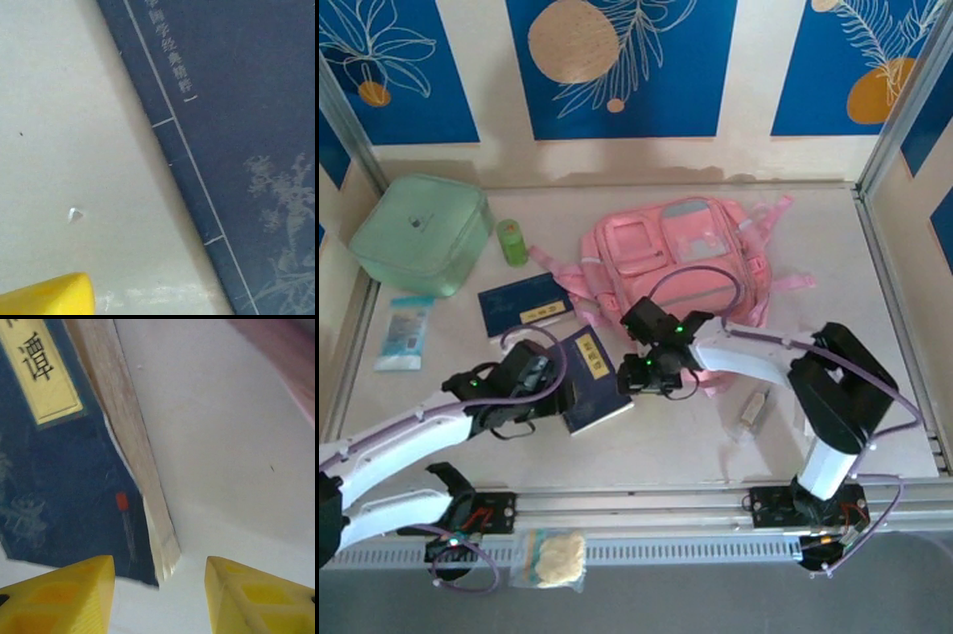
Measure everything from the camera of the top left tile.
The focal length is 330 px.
**Left or right of the gripper: the book at [288, 133]?**
right

**Measured only along the gripper's pointing direction, how far away from the fingertips is the book at [288, 133]? A rough figure will do. Don't use digits.**
six centimetres

